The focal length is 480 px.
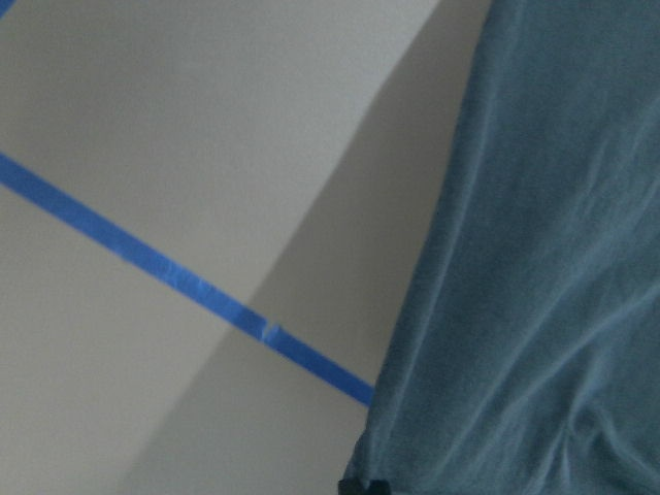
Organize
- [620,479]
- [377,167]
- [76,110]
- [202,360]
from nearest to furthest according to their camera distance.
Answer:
[76,110] < [202,360] < [377,167] < [620,479]

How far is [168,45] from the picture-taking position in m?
0.195

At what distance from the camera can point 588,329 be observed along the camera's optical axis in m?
0.244

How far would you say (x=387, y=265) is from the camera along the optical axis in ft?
0.758

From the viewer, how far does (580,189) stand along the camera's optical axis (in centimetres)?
23.5

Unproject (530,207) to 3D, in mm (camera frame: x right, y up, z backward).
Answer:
(97, 21, -232)

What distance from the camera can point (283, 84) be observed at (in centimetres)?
21.0

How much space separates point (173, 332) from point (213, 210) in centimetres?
5.4

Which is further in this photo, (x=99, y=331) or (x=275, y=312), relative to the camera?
(x=275, y=312)

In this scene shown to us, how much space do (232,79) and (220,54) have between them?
0.011 m

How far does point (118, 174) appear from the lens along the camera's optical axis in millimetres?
193

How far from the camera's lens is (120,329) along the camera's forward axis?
19.6 cm

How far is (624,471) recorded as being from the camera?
0.830 feet

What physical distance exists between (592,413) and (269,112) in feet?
0.729

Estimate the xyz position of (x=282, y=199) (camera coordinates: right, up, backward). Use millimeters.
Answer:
(-22, 23, -214)

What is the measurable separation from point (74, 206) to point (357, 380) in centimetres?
14.4

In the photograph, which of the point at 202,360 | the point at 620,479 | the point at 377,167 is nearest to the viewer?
the point at 202,360

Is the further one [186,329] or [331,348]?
[331,348]

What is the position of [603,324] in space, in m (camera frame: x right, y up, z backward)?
(0.141, -0.038, -0.246)

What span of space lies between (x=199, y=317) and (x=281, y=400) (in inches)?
2.12

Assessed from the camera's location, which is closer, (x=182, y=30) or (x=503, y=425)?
(x=182, y=30)

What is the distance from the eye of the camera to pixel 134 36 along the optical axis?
191 mm

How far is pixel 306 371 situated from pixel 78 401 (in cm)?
9.5
